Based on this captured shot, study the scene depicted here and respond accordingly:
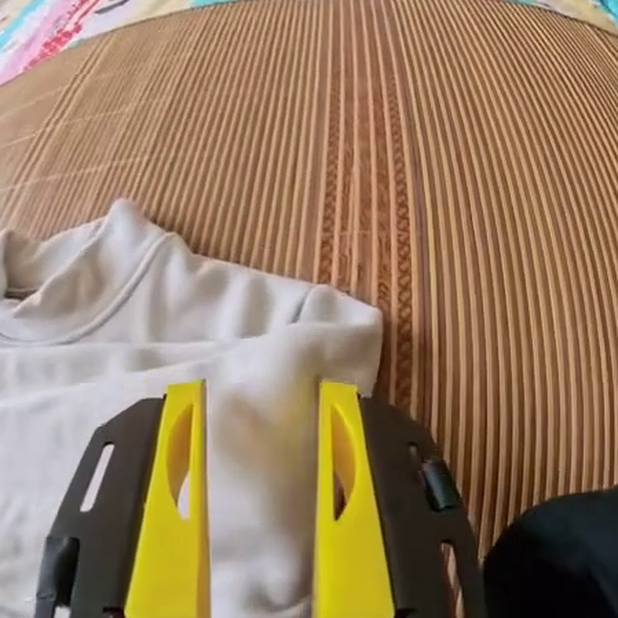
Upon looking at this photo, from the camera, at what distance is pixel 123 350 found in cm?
25.5

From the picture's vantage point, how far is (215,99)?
1.329ft

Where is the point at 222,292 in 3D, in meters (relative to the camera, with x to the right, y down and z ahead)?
(-0.063, -0.013, 0.279)

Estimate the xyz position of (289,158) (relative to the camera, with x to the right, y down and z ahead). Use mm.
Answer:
(-15, -140, 352)

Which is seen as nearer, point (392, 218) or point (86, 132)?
point (392, 218)

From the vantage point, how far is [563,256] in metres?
0.276

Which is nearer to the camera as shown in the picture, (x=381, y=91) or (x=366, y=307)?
(x=366, y=307)

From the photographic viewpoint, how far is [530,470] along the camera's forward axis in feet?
0.696

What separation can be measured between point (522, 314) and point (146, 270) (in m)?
0.282

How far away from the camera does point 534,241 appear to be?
0.283 metres

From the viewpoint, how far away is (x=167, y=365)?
0.243 meters

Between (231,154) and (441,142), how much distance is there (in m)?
0.194

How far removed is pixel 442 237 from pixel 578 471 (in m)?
0.193

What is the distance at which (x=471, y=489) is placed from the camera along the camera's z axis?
211mm

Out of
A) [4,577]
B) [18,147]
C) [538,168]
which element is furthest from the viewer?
[18,147]

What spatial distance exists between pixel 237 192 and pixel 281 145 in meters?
0.069

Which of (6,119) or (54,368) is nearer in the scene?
(54,368)

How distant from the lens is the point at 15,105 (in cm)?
52.4

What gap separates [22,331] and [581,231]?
47.7 cm

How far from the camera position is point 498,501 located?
20.6cm

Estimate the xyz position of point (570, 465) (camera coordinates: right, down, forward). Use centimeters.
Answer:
(17.8, 9.2, 21.0)

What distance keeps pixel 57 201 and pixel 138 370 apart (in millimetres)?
271

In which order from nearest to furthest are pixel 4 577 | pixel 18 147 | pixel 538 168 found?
1. pixel 4 577
2. pixel 538 168
3. pixel 18 147
